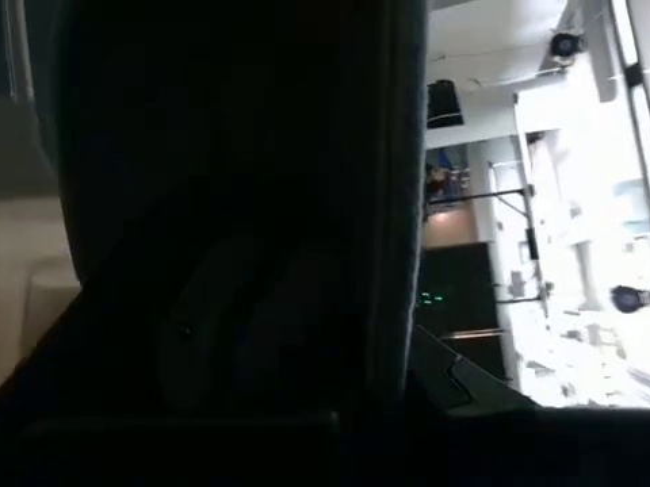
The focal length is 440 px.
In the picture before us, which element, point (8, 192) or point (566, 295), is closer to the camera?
point (8, 192)

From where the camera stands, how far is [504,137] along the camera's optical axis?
4.83 m

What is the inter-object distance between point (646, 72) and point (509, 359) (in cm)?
269.8

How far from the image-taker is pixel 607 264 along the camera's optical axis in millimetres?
4083

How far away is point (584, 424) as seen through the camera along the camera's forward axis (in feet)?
0.11

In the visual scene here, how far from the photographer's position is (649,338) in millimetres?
3766

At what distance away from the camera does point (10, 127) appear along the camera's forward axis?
0.27 metres

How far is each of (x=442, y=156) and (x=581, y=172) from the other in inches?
55.70

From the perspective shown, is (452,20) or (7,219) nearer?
(7,219)

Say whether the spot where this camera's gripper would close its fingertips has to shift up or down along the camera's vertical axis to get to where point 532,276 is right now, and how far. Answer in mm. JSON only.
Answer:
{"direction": "down", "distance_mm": 290}

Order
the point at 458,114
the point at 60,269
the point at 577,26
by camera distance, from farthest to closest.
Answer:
1. the point at 577,26
2. the point at 458,114
3. the point at 60,269

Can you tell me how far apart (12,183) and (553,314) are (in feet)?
15.11

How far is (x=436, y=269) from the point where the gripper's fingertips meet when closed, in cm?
449.7

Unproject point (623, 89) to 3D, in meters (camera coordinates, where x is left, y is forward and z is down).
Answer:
(-1.776, 2.579, -0.914)

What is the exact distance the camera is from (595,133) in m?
4.18

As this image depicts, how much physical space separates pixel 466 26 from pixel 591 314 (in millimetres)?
3268

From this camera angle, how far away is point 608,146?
13.369 feet

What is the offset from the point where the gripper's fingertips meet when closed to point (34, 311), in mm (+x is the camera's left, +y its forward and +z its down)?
(219, 204, 30)

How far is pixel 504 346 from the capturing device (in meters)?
4.22

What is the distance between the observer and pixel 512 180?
4771 mm

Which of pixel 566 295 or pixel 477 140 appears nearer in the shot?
pixel 566 295

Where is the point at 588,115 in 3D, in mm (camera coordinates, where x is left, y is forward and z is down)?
(-2581, 4257, -1253)

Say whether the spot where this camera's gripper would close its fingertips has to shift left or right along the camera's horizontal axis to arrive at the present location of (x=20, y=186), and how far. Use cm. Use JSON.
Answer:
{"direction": "left", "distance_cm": 22.6}

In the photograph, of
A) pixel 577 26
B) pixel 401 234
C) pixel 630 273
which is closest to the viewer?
pixel 401 234

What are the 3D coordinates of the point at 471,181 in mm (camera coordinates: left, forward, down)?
(-1640, 4883, -686)

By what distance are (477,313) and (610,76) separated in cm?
256.0

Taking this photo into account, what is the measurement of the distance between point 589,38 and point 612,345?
3008 mm
